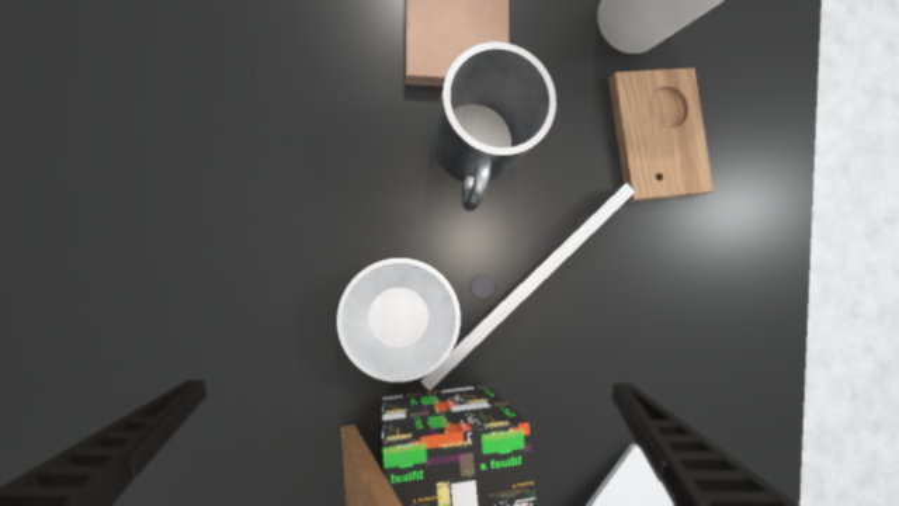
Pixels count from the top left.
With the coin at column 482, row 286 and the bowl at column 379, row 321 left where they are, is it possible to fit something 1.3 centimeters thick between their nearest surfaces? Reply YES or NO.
YES
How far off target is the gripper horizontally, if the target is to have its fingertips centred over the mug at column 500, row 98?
approx. 16.0 centimeters
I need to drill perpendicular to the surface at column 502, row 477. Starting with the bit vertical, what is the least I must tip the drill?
approx. 0°
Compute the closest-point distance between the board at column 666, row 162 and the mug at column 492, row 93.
approx. 9.1 centimeters
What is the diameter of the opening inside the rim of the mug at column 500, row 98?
approx. 6.5 centimeters
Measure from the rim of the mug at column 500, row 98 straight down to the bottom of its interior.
approx. 8.6 centimeters
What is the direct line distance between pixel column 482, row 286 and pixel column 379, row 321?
approx. 8.6 centimeters
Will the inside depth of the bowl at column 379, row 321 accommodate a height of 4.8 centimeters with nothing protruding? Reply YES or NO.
NO
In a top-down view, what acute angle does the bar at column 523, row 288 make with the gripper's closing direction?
approx. 43°
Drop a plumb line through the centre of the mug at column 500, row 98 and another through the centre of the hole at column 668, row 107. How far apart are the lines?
approx. 17.1 centimeters
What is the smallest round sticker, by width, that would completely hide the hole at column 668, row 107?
approx. 3.7 centimeters
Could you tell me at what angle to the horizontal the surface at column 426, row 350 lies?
approx. 52°
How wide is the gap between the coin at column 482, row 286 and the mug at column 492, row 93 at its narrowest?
approx. 5.7 centimeters
